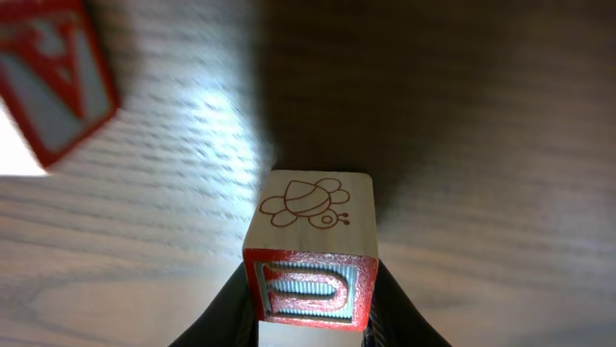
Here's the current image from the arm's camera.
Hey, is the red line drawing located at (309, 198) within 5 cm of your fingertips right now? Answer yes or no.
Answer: yes
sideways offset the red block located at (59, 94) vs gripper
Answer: Around 5.0 cm left.
